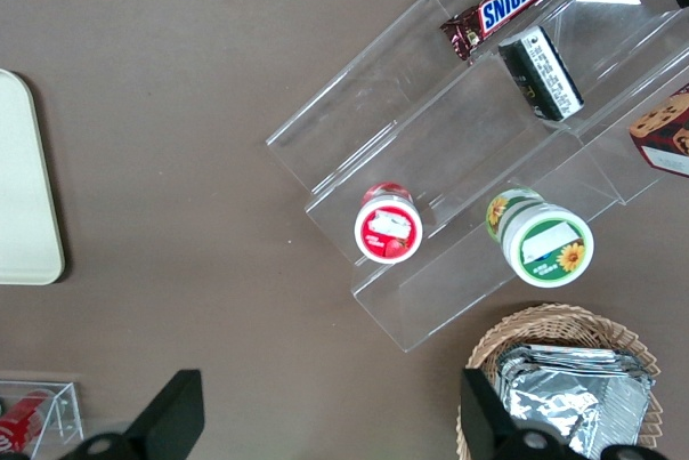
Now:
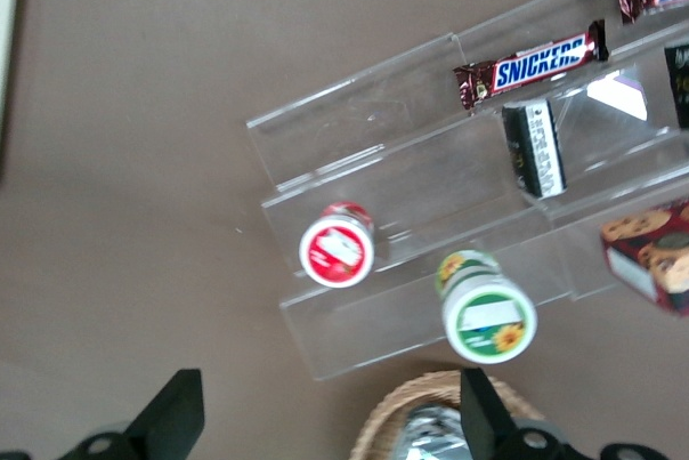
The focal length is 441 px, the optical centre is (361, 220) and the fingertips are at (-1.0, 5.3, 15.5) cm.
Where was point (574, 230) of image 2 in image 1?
[603, 139]
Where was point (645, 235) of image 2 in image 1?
[674, 121]
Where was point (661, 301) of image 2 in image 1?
out of view
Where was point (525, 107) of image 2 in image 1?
[520, 40]
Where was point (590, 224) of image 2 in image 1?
[617, 128]
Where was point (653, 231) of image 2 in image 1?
[681, 114]
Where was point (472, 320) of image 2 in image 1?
[532, 251]
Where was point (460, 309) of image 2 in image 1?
[518, 245]
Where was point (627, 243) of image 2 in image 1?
[660, 134]
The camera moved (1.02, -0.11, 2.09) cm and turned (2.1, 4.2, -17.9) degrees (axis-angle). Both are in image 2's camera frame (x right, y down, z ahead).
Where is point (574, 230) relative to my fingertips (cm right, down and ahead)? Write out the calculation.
Same point in image 1: (603, 139)
Lens distortion: small
Corrected for the turn = (603, 139) rotated by (-2.1, -4.2, 17.9) degrees = (572, 228)
Disparity in x = 572 - 574 = -2 px, too small to triangulate
Estimated depth ~ 34.3 cm
Right of the camera ~ 16.7 cm
Down from the camera ~ 0.7 cm
From the fingertips = (right, down, depth) - fingertips = (16.7, 0.7, 34.3) - (-1.0, 5.3, 15.5) = (17.7, -4.6, 18.8) cm
Between the fingers? no
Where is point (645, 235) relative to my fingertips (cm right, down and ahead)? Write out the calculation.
Same point in image 1: (674, 121)
Lens distortion: small
Corrected for the turn = (674, 121) rotated by (-2.1, -4.2, 17.9) degrees = (639, 233)
Disparity in x = 639 - 645 = -6 px, too small to triangulate
Estimated depth ~ 29.7 cm
Right of the camera ~ 19.3 cm
Down from the camera ~ 1.0 cm
From the fingertips = (right, down, depth) - fingertips = (19.3, 1.0, 29.7) - (-1.0, 5.3, 15.5) = (20.3, -4.3, 14.2) cm
Between the fingers? no
